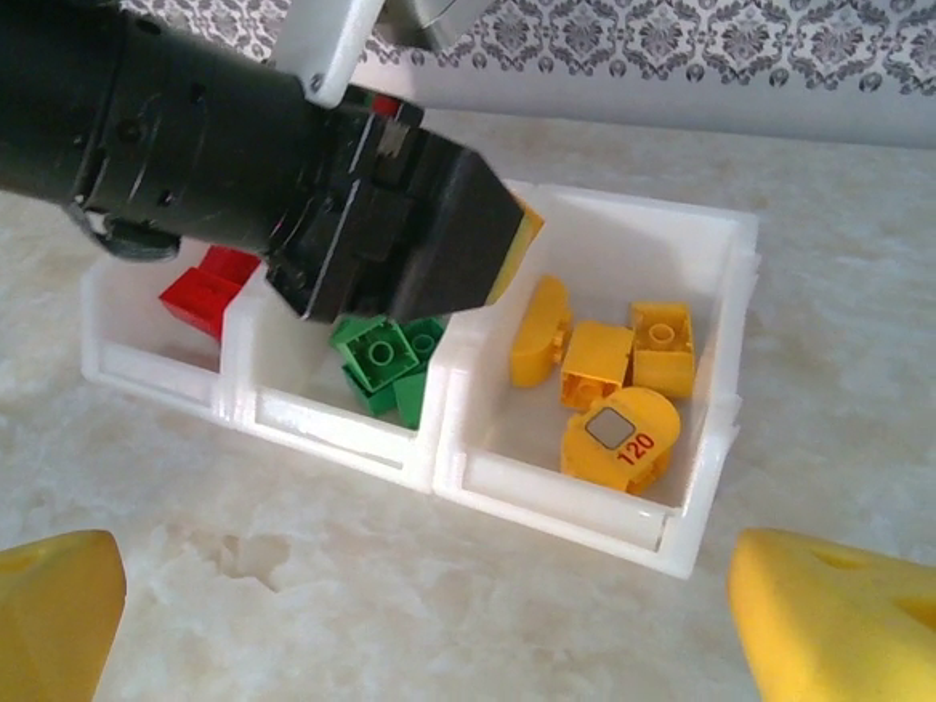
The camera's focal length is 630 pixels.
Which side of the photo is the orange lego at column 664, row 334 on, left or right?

right

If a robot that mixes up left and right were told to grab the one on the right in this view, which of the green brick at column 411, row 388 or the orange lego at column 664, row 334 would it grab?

the green brick

